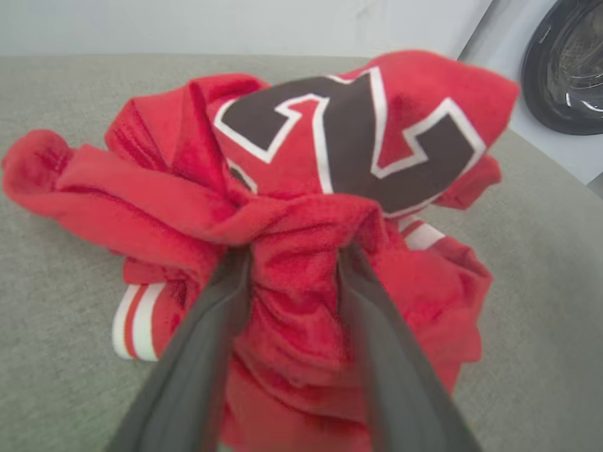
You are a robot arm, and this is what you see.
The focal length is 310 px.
Please report the distance between the lens and the point at x=54, y=400. Tell me briefly.
Depth: 10.1cm.
Need depth of the point at x=408, y=194 from the camera. Tell me briefly.
Roughly 9.5cm from the viewpoint.
Depth comparison between the point at x=503, y=414 and the point at x=243, y=118: which is farther? Answer in a sentence.
That would be the point at x=503, y=414.
